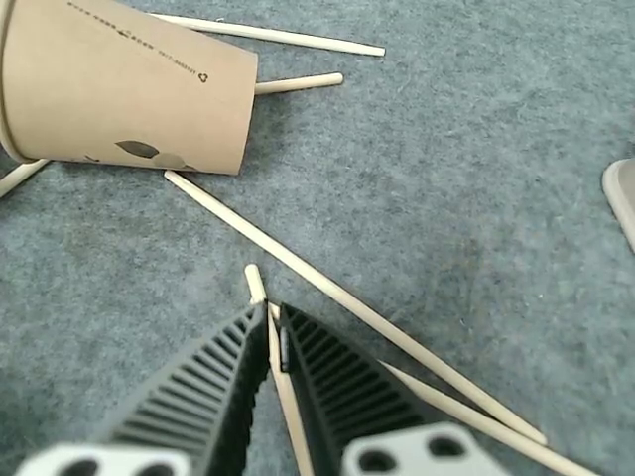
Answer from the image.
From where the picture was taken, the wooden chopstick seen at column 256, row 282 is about 0.155 m away.
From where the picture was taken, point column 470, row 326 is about 0.163 m away.
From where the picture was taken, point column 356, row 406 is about 0.087 m away.
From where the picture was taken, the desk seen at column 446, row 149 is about 0.184 m away.
